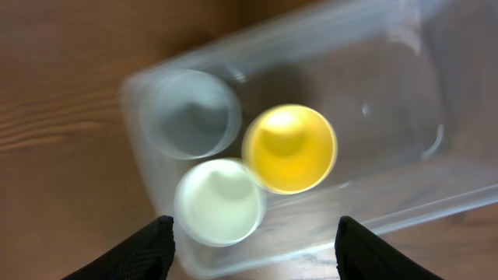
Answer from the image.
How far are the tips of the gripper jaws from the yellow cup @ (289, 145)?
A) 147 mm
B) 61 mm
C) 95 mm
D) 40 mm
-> A) 147 mm
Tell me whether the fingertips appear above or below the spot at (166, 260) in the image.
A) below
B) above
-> B) above
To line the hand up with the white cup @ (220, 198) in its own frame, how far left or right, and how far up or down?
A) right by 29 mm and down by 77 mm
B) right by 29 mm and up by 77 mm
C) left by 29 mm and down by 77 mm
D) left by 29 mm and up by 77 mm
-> C) left by 29 mm and down by 77 mm
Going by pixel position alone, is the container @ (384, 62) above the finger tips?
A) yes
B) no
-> A) yes
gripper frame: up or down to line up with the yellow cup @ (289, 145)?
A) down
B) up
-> A) down
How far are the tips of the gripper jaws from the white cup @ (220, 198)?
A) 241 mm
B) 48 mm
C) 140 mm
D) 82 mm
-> C) 140 mm
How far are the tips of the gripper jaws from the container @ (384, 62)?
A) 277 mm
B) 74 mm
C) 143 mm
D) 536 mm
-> A) 277 mm
